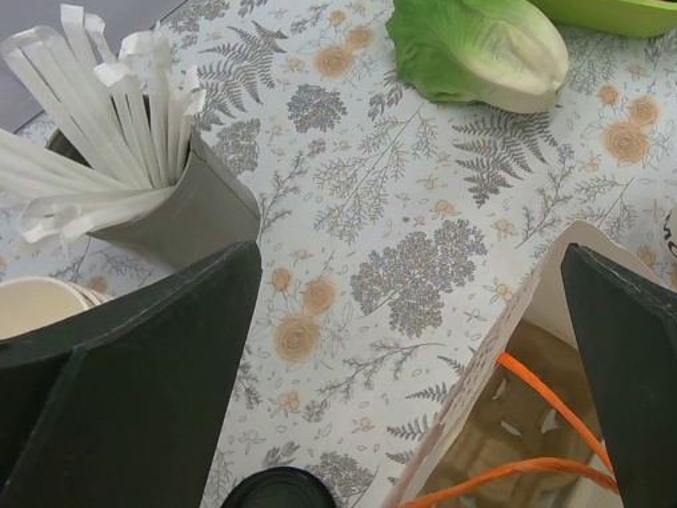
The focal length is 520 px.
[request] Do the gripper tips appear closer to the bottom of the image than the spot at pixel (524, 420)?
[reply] no
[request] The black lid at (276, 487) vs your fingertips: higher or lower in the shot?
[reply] lower
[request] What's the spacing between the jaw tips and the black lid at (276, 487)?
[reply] 0.343 meters
